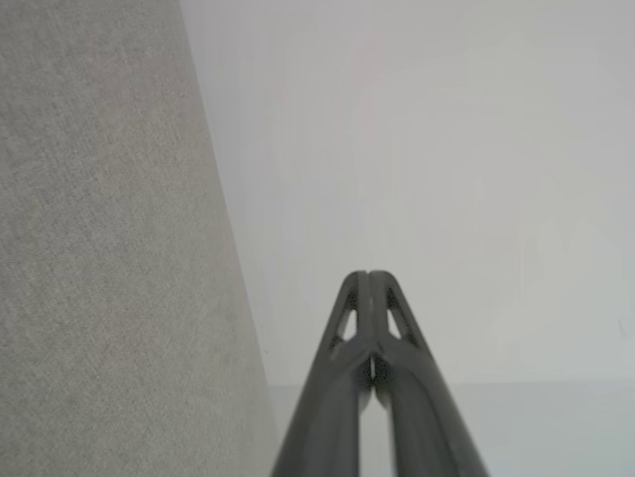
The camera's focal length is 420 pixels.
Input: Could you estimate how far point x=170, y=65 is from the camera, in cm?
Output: about 29.6 cm
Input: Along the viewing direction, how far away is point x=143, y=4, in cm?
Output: about 26.7 cm
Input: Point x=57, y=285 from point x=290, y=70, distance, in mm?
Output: about 367 mm
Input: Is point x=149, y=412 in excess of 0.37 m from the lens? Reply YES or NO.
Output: NO
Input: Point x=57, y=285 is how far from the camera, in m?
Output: about 0.195 m
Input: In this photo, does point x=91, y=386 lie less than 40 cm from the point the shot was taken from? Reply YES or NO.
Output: YES
